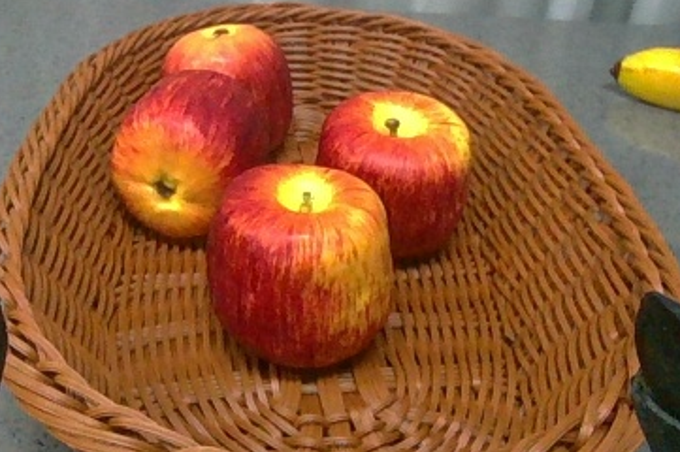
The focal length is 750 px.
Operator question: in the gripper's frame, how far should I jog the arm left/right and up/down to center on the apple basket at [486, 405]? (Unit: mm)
In the gripper frame, pointing the fingers straight at the apple basket at [486, 405] calls for a shift of 77 millimeters to the right and 139 millimeters down.
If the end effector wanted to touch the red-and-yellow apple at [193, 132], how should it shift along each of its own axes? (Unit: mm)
In the end effector's own frame, reaching the red-and-yellow apple at [193, 132] takes a move of 28 millimeters to the left, 79 millimeters down and 193 millimeters forward.
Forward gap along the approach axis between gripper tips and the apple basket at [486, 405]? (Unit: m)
Close to 0.10 meters.
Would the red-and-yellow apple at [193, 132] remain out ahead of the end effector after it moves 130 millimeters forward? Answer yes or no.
yes
